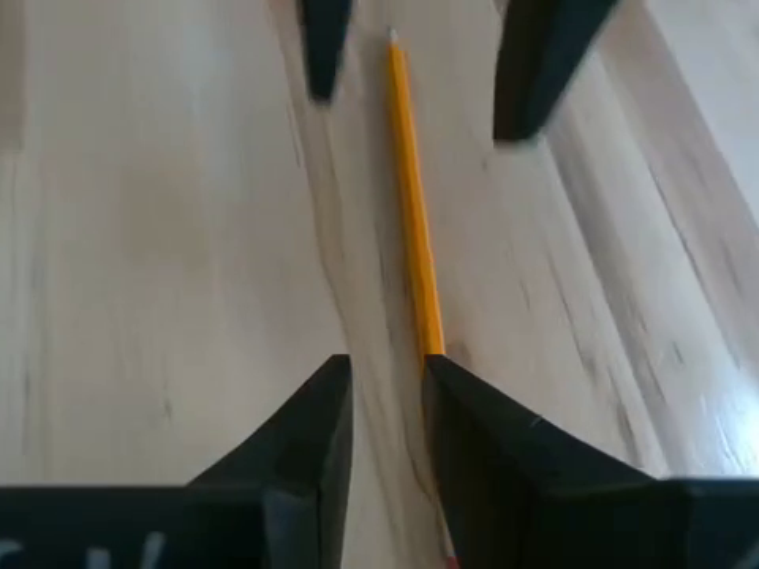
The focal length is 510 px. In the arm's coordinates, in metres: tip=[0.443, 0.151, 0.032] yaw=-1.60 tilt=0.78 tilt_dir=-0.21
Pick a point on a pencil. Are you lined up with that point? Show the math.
Pencil: at (400, 97)
Where the gripper would land if it went straight down: (361, 403)
Error right in the picture ≈ 0.014 m
Error up in the picture ≈ 0.109 m
Picture right, in the arm's axes = (cos(yaw), sin(yaw)) = (cos(-1.60), sin(-1.60)) = (-0.029, -1.000)
Picture up, in the arm's axes = (-sin(yaw), cos(yaw)) = (1.000, -0.029)
Move = error right * picture right + error up * picture up = 0.014 * (-0.029, -1.000) + 0.109 * (1.000, -0.029) = (0.109, -0.017) m
Goal = tip + move = (0.443, 0.151) + (0.109, -0.017) = (0.552, 0.134) m
Distance to move = sqrt(0.109^2 + (-0.017)^2) = 0.110 m
Lined up (within 0.02 m)? 0.110 >= 0.02, so no
